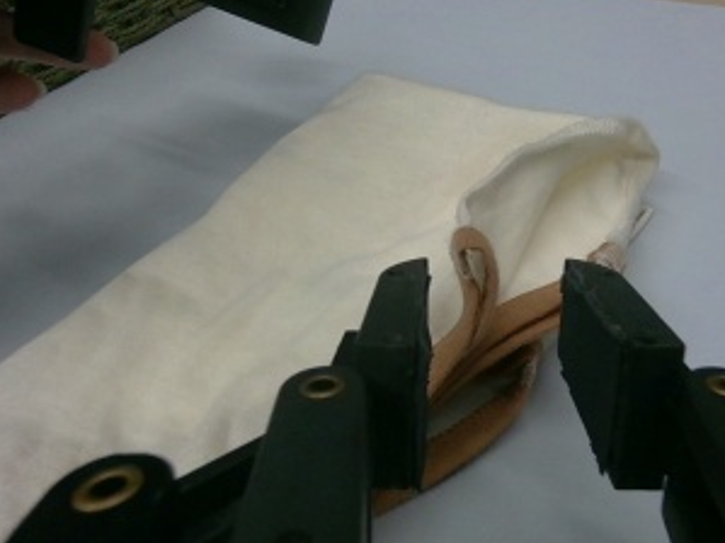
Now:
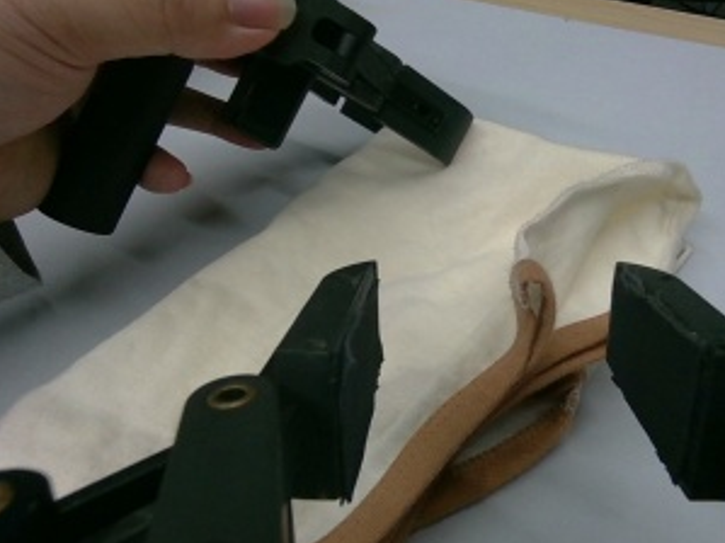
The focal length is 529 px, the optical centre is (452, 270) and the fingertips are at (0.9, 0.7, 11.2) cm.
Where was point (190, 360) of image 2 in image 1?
[121, 359]
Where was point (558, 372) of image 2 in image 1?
[510, 345]
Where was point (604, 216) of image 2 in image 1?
[556, 179]
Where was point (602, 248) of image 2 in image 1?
[556, 212]
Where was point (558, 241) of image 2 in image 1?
[506, 207]
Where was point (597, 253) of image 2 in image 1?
[551, 217]
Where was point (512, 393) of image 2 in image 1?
[461, 371]
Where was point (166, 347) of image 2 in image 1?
[94, 347]
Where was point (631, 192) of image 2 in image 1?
[584, 152]
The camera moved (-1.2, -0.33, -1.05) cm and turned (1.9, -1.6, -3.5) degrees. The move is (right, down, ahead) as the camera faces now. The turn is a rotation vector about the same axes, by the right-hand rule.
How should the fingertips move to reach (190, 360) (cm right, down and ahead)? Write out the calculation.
Match in image 1: (121, 359)
Lens distortion: small
Without the rotation = (121, 359) rotated by (-1.9, 1.6, 3.5) degrees = (134, 356)
Parallax in x = 134 - 190 = -56 px
Pixels from centre = 134 - 452 = -318 px
Depth = (focal length * move right - pixels from centre * move ahead) / parallax = (529 * (-1.2) - (-318) * (-1.05)) / (-56) = (-634.8 - 333.9) / (-56) = -968.7 / (-56) = 17.3 cm
Right of the camera = (x - centre x) * depth / focal length = (190 - 452) * 17.3 / 529 = -8.6 cm
Down from the camera = (y - centre y) * depth / focal length = (360 - 270) * 17.3 / 529 = 2.9 cm
Offset = (right, down, depth) - fingertips = (-8.6, 2.9, 17.3) - (0.9, 0.7, 11.2) = (-9.5, 2.2, 6.1) cm
Would the fingertips close on that exact spot? no
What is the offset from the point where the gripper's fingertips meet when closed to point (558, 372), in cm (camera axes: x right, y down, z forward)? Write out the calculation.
Match in image 1: (510, 345)
Lens distortion: small
Without the rotation = (510, 345) rotated by (-1.9, 1.6, 3.5) degrees = (520, 367)
Parallax in x = 520 - 558 = -38 px
Pixels from centre = 520 - 452 = 68 px
Depth = (focal length * move right - pixels from centre * move ahead) / parallax = (529 * (-1.2) - 68 * (-1.05)) / (-38) = (-634.8 - (-71.4)) / (-38) = -563.4 / (-38) = 14.8 cm
Right of the camera = (x - centre x) * depth / focal length = (558 - 452) * 14.8 / 529 = 3.0 cm
Down from the camera = (y - centre y) * depth / focal length = (372 - 270) * 14.8 / 529 = 2.9 cm
Offset = (right, down, depth) - fingertips = (3.0, 2.9, 14.8) - (0.9, 0.7, 11.2) = (2.1, 2.2, 3.6) cm
Would the fingertips close on that exact spot? no
